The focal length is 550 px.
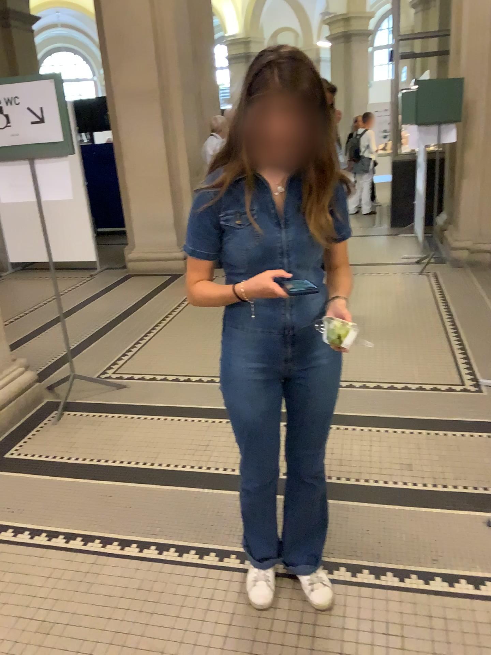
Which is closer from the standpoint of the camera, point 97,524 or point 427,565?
point 427,565

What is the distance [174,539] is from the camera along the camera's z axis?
6.91 feet

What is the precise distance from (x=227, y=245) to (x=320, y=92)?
44 cm

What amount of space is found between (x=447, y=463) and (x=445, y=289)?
2.72 m

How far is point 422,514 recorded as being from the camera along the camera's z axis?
215cm

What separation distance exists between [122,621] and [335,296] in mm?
1245

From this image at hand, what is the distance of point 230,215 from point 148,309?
360 cm

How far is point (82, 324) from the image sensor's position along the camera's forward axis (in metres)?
4.57

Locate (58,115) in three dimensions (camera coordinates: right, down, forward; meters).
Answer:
(-0.96, -1.07, 2.78)

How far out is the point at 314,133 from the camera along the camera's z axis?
1318mm

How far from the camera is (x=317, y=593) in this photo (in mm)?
1797

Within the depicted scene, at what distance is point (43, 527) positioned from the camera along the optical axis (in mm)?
2238

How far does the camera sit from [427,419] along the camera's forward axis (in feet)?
9.28

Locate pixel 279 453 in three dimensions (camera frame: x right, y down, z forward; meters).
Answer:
(0.10, 0.41, 1.77)

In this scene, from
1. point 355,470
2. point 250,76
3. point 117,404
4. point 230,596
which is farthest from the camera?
point 117,404

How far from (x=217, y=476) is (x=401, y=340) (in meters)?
1.94

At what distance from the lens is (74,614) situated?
5.94 feet

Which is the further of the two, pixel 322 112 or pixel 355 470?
pixel 355 470

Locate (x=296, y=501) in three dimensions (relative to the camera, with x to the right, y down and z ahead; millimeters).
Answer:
(165, 579, 1794)

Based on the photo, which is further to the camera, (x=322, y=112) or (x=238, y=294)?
(x=238, y=294)

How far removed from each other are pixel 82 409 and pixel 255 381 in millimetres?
1974

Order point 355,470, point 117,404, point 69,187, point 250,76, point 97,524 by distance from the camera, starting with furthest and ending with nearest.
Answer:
point 117,404 → point 69,187 → point 355,470 → point 97,524 → point 250,76

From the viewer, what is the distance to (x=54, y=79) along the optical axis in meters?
2.78
